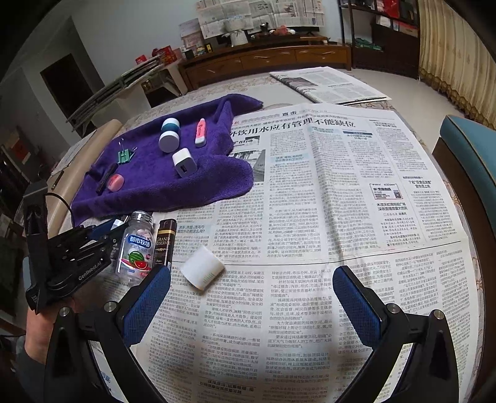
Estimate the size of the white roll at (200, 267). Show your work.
Physical span ≈ 3.0 cm
Endpoints: (189, 257), (214, 279)
Apparent span = √((214 − 189)² + (279 − 257)²) = 33 px
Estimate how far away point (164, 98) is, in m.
1.841
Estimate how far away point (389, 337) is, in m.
0.045
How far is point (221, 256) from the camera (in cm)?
17.9
